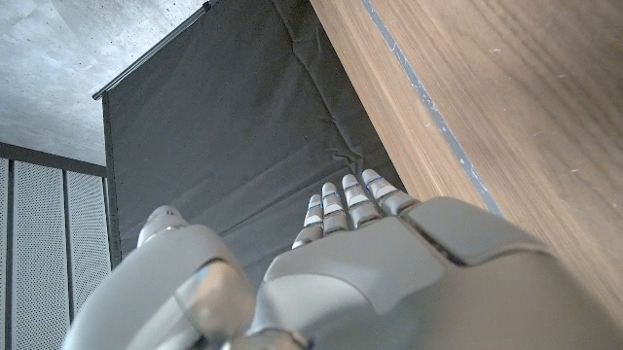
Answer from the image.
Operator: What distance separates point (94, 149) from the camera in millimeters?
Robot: 1291 millimetres
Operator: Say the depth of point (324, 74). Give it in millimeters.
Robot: 610 millimetres
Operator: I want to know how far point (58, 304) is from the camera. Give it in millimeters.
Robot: 1027 millimetres
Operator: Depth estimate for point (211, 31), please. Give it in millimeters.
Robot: 796 millimetres
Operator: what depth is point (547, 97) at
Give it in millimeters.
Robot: 125 millimetres
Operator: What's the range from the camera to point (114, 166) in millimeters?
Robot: 782 millimetres
